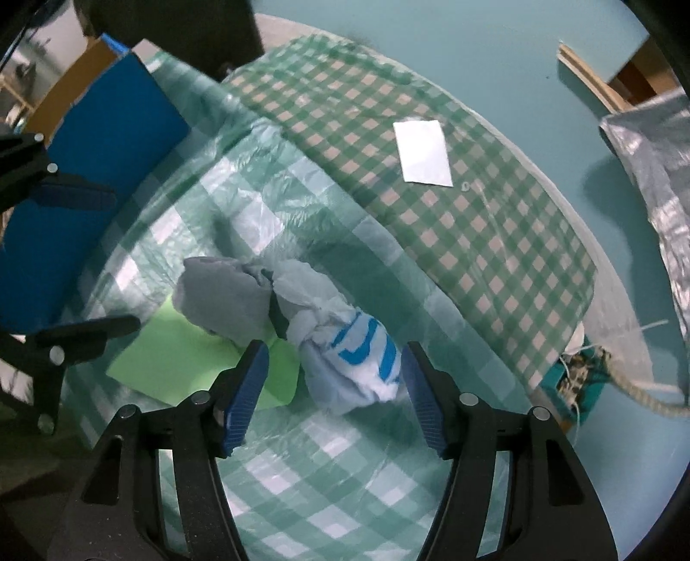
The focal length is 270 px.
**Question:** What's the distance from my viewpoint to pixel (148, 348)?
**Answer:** That's 17.0 cm.

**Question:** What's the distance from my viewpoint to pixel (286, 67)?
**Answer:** That's 59.5 cm.

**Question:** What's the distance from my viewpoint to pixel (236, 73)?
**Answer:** That's 60.8 cm.

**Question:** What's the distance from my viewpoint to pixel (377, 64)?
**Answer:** That's 55.4 cm.

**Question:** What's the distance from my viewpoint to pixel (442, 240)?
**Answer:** That's 51.7 cm.

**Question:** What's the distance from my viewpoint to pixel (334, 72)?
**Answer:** That's 60.1 cm.

